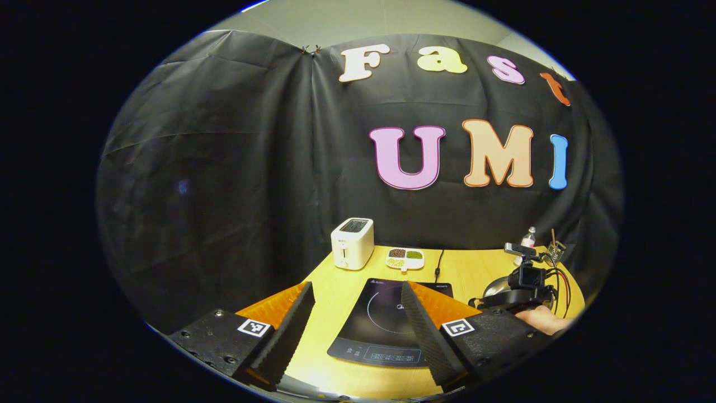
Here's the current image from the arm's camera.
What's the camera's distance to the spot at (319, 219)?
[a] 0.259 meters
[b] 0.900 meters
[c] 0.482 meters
[b]
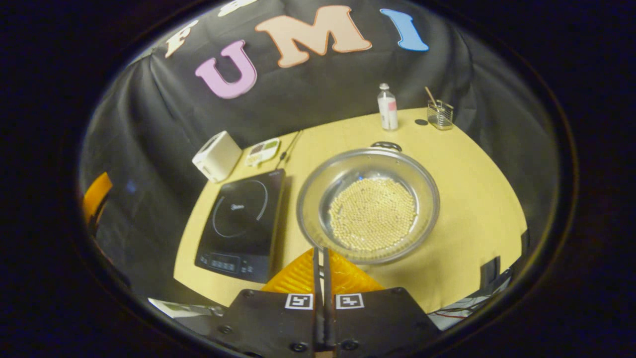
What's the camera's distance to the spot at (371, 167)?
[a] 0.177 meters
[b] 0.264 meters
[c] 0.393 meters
[c]
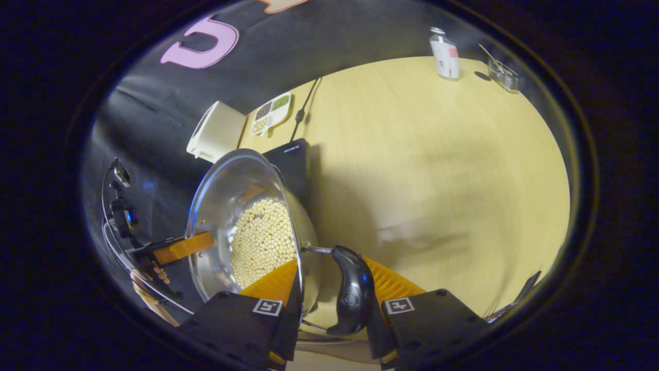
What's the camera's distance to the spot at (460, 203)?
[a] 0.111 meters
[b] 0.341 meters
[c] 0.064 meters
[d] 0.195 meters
[d]
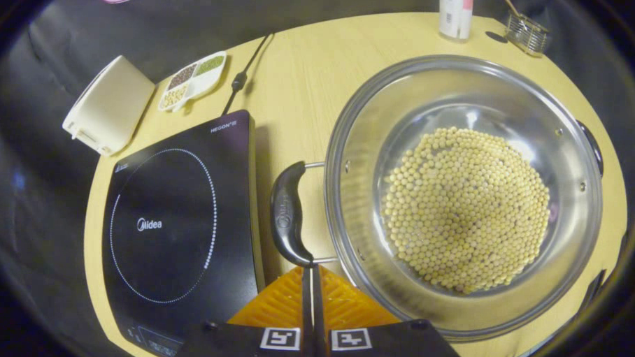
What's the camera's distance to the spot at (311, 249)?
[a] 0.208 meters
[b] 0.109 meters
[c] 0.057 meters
[a]
